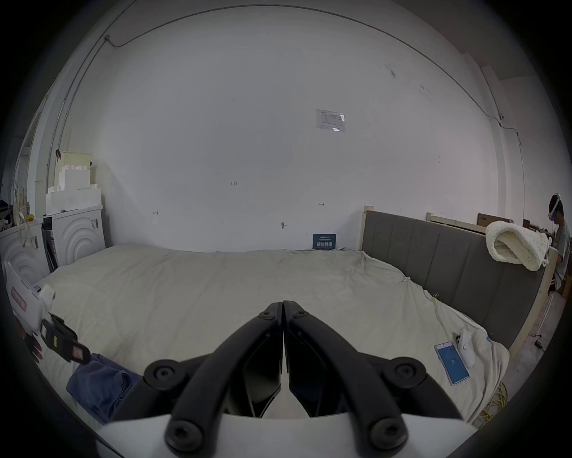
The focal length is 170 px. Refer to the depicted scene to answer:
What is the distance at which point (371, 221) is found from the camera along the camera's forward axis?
103.2cm

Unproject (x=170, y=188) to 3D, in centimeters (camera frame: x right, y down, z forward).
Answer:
(-84.9, -29.9, 103.5)

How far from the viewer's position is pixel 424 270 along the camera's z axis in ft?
1.828

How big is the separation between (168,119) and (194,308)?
4.394 ft

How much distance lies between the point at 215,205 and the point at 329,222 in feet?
2.664

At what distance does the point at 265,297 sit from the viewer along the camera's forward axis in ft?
1.951

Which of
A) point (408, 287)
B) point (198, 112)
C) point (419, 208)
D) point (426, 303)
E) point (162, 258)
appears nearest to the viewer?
point (426, 303)

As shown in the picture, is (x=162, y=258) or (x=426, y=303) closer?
(x=426, y=303)

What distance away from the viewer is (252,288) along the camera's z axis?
65.5 cm

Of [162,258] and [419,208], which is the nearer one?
[162,258]

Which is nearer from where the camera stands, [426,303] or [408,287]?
[426,303]

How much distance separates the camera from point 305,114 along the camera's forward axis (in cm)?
104.1

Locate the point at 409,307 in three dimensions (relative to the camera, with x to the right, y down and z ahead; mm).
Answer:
(441, 280, 459)

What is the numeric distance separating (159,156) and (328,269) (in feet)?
4.601

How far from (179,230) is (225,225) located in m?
0.371

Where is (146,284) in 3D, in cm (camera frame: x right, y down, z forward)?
(-61.9, 24.1, 55.5)

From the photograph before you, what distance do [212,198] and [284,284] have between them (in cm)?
77.7

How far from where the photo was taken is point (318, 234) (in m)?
1.216

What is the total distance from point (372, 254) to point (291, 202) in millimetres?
648

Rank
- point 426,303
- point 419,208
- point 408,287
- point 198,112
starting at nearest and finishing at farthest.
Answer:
point 426,303, point 408,287, point 198,112, point 419,208

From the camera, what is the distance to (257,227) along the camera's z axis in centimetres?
115.7

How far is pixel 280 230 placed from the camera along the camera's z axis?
118.0cm

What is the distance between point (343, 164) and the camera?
3.736 ft
